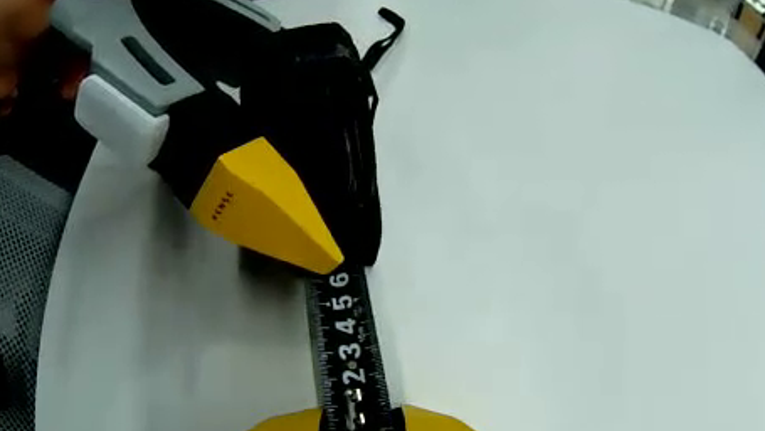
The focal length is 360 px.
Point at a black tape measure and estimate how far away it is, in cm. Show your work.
Position in the image: (348, 366)
Endpoints: (315, 358), (378, 346)
Size in pixels = sqrt((378 - 315)**2 + (358 - 346)**2) = 64 px
True size ~ 2.2 cm
Distance from the camera = focal length * true size / size in pixels = 360 * 2.2 / 64 = 12.4 cm
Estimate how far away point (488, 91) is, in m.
0.202
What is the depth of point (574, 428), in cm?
10.8
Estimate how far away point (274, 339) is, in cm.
13.9
